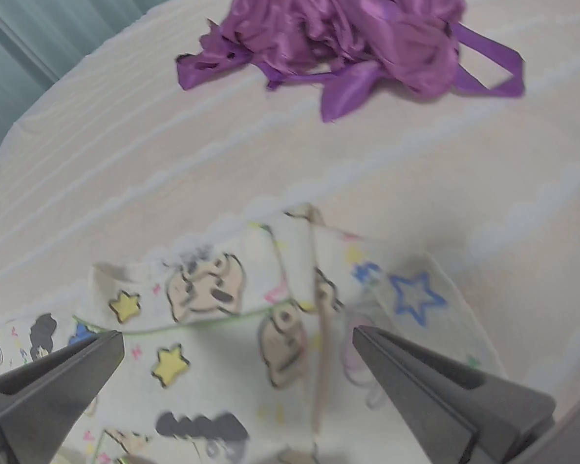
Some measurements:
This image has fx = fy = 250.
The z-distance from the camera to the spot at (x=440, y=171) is 14.6 centimeters.
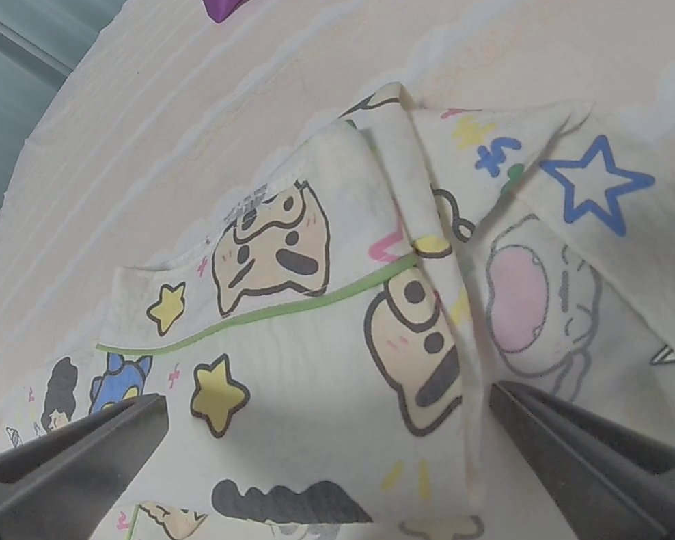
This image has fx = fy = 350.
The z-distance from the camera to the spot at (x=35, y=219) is 41.9 centimeters.
